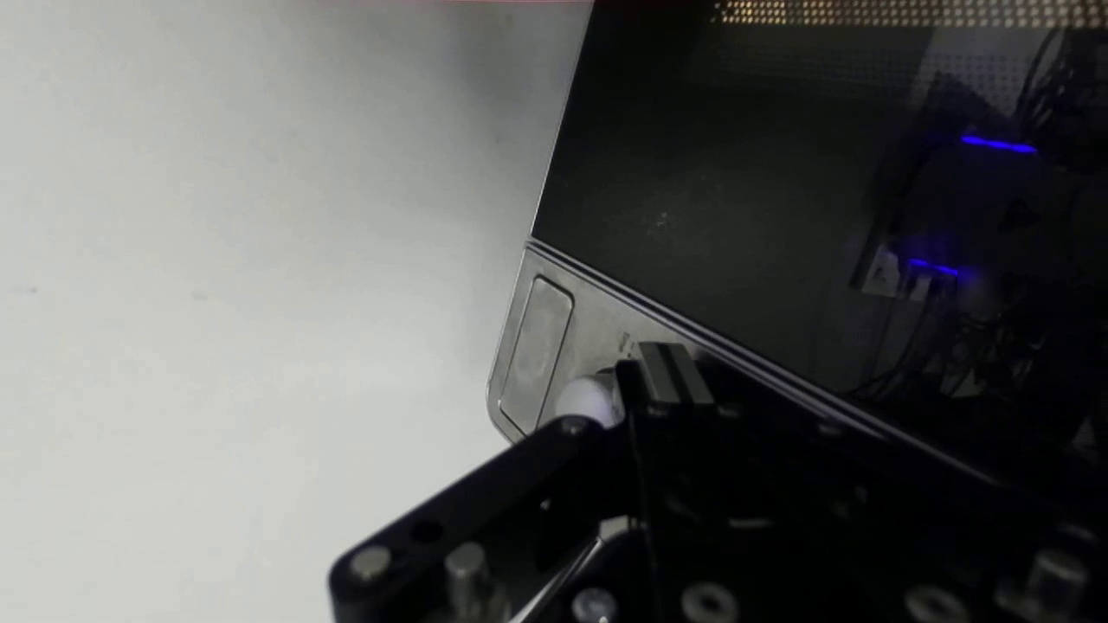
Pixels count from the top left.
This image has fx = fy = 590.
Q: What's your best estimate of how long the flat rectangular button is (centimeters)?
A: 5.8 centimeters
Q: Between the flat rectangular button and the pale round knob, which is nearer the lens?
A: the pale round knob
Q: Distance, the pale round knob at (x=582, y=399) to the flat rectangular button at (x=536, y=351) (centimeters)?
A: 4.4 centimeters
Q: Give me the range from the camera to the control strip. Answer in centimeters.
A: 20.3 centimeters
